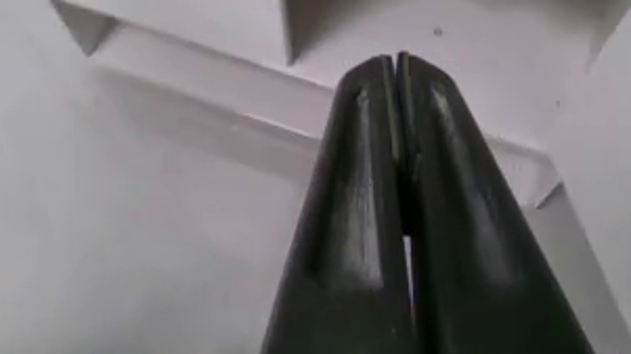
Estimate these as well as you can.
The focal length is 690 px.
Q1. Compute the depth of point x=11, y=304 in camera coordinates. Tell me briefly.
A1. I'd estimate 81 cm.

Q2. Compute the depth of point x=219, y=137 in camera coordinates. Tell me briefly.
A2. I'd estimate 85 cm.

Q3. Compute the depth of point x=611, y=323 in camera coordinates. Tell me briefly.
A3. I'd estimate 77 cm.

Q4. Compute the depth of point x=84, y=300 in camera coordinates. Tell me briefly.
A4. I'd estimate 80 cm.

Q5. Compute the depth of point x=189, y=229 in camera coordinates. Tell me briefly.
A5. I'd estimate 82 cm.

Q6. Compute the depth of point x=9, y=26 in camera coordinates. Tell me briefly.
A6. I'd estimate 91 cm.

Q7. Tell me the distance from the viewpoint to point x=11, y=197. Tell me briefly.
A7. It's about 84 cm away.

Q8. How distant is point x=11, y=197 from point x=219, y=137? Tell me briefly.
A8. Just about 25 cm.

